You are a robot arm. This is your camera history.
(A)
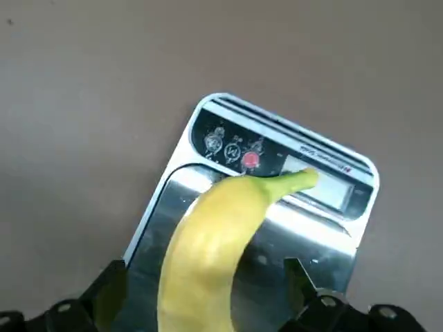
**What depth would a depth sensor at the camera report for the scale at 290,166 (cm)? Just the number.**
19.8

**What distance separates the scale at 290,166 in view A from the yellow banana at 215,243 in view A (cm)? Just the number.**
9.0

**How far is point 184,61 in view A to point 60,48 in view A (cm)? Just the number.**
10.3

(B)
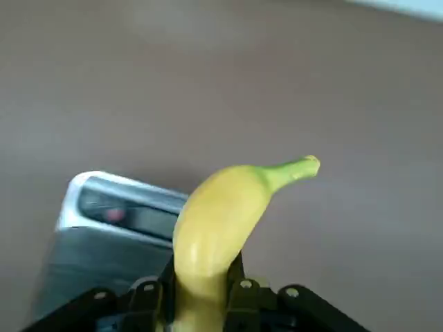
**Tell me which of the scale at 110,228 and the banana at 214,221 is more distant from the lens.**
scale

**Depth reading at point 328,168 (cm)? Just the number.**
32.2

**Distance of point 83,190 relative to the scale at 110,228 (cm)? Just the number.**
5.5

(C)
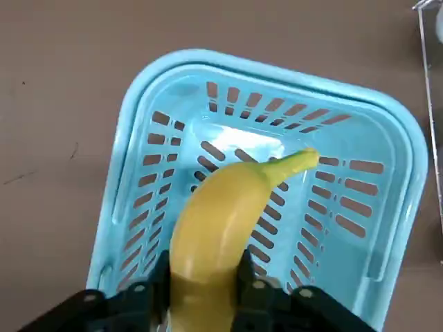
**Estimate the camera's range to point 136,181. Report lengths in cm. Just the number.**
18.8

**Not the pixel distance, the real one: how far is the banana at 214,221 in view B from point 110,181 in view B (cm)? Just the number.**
21.8

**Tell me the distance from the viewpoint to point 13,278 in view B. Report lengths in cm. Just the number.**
30.2

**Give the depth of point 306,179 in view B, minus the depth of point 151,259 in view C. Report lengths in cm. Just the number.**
4.2

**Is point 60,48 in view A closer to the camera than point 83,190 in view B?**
yes

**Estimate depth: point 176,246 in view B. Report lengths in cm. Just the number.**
13.0

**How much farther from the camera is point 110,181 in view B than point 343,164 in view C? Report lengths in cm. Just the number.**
5.7

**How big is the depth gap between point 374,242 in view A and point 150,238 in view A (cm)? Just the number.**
3.3

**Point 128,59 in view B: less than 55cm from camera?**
yes

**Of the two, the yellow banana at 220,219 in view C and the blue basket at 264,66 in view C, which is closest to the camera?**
yellow banana

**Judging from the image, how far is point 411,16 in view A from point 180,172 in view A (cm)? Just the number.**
25.4

